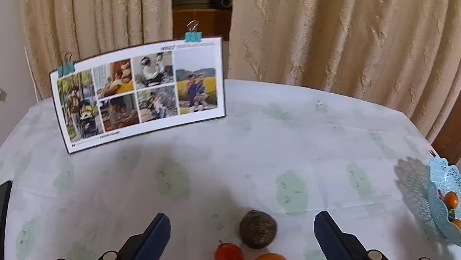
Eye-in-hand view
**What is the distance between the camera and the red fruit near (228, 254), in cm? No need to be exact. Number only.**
17

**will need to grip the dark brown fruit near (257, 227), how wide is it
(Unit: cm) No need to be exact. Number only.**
4

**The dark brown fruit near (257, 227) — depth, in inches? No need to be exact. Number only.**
8

